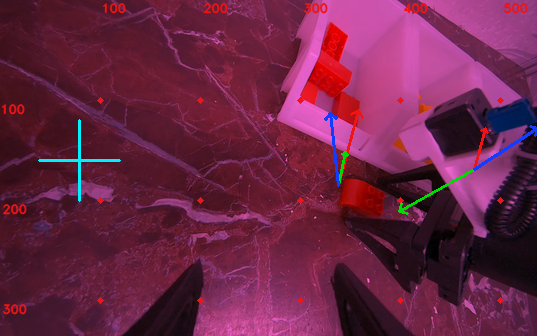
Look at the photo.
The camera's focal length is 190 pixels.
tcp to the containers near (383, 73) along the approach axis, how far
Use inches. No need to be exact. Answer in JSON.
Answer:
{"answer_in": 8}
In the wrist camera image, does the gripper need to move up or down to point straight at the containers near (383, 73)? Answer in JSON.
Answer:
{"answer": "up"}
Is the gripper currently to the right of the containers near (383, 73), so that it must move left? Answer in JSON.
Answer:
{"answer": false}
